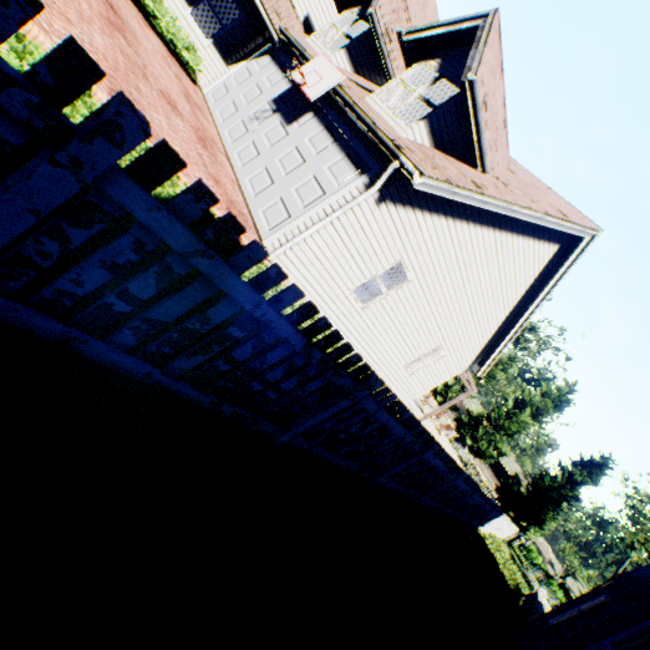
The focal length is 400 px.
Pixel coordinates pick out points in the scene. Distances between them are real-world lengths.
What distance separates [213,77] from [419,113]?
8.04 m

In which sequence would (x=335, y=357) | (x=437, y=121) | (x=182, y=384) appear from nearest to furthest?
(x=182, y=384)
(x=335, y=357)
(x=437, y=121)

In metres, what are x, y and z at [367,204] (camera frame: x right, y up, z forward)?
(0.90, 2.47, 8.20)

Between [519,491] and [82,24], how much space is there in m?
43.4

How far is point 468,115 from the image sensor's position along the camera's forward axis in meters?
8.71

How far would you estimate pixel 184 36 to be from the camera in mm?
12873

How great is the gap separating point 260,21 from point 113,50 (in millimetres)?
8618

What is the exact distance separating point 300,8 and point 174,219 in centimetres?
1589

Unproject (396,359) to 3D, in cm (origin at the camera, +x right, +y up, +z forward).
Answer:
(244, -117, 1340)

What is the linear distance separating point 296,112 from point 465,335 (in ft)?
29.1

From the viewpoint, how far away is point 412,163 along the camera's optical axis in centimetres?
773

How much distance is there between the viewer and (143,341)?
273cm

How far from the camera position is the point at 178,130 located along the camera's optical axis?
820cm

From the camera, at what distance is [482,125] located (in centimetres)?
860

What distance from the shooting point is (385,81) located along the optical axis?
42.6 ft

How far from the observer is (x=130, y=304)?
2067mm

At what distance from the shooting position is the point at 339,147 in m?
9.48

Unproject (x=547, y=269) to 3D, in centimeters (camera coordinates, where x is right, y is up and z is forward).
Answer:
(709, 175, 1244)

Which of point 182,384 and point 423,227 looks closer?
point 182,384

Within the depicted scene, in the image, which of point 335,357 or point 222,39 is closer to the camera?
point 335,357

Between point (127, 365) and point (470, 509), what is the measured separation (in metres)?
12.3

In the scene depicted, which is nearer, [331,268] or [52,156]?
[52,156]

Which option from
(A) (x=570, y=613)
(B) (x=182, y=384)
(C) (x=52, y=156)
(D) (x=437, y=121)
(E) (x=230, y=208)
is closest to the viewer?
(C) (x=52, y=156)
